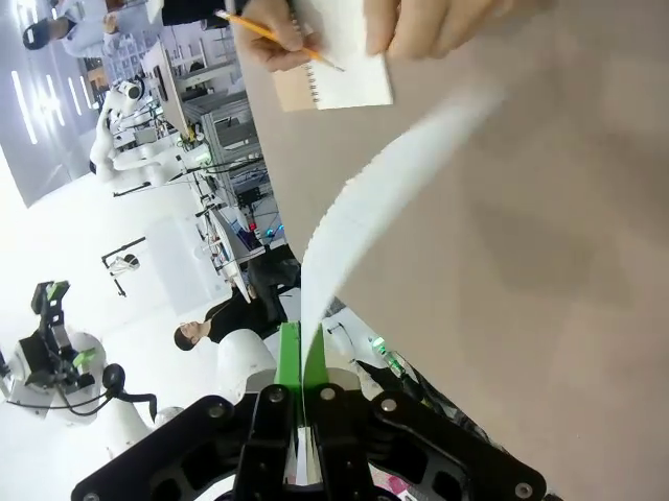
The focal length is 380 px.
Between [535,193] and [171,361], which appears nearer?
[535,193]

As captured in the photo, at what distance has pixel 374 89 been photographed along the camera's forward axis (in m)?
0.341

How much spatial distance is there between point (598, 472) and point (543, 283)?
8.16 inches

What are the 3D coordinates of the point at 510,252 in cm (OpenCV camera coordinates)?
(14.1, -0.6, 28.5)

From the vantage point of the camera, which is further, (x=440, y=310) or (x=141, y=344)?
(x=141, y=344)

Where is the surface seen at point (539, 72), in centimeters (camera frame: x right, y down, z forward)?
(12.5, -11.5, 19.0)

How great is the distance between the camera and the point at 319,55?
386 millimetres

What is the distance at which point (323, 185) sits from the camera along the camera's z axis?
0.555 meters

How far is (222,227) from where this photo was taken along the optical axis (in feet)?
7.524

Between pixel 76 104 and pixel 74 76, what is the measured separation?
0.324 m

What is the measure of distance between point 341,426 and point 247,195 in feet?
7.906

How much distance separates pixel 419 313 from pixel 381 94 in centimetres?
26.5

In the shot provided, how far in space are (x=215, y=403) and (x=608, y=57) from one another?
0.239 m

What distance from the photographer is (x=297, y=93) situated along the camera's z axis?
48.7 cm

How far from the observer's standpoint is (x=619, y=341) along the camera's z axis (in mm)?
212

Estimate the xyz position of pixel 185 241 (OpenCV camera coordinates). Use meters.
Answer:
(-0.952, -0.116, 2.299)

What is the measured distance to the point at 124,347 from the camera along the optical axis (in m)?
2.949

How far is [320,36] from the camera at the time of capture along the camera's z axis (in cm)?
37.4

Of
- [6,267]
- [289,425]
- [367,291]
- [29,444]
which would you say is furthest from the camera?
[6,267]

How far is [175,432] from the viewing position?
90 millimetres

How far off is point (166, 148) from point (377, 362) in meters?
1.878

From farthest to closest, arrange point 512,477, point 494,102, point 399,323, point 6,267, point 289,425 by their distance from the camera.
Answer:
point 6,267 → point 399,323 → point 494,102 → point 289,425 → point 512,477

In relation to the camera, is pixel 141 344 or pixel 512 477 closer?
pixel 512 477
